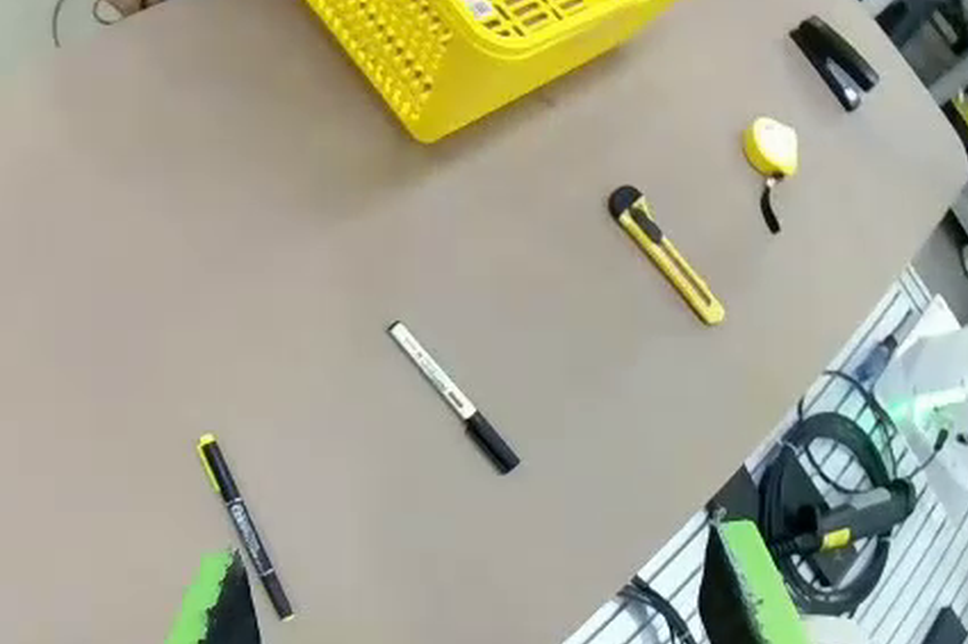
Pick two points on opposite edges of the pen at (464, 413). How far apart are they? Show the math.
Actual size ≈ 13.6 cm
Edge pixels: (389, 326), (512, 467)
Apparent size = sqrt((512 - 389)^2 + (467 - 326)^2) = 187 px
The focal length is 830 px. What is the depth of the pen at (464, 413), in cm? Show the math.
Depth = focal length * actual size / apparent size = 830 * 13.6 / 187 = 60.4 cm
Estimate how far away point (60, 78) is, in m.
0.591
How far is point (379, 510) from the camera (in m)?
0.559
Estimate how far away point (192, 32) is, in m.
0.639
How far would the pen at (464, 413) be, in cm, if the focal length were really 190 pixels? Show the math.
Depth = focal length * actual size / apparent size = 190 * 13.6 / 187 = 13.8 cm
